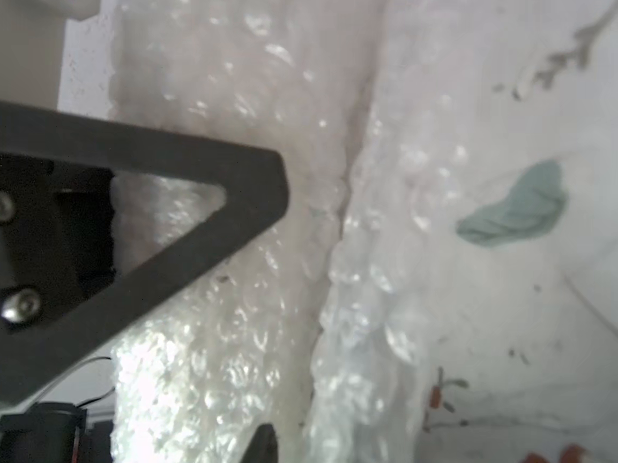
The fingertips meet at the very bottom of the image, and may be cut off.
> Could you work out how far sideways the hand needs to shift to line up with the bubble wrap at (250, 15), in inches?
Left: 0.7 inches
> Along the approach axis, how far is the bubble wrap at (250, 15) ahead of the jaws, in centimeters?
About 4.1 centimeters
